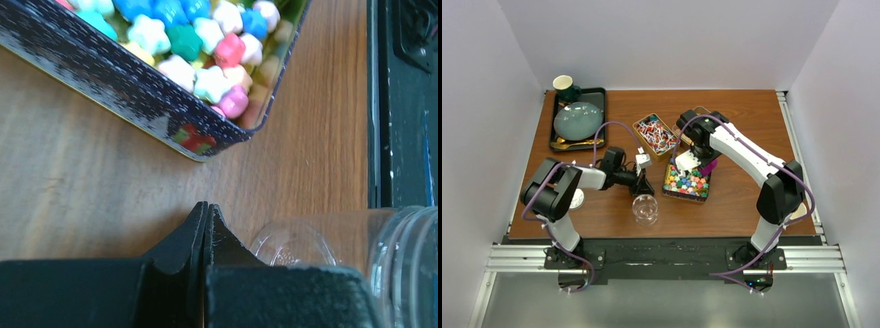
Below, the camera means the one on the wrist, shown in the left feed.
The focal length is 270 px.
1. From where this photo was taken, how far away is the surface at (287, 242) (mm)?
About 185 millimetres
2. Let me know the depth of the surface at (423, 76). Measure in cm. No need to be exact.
About 34 centimetres
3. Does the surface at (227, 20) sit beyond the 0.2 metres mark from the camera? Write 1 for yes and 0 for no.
0
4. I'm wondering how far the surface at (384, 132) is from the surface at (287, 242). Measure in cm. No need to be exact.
About 18 centimetres
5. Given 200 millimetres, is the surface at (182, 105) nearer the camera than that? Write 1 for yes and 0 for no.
1
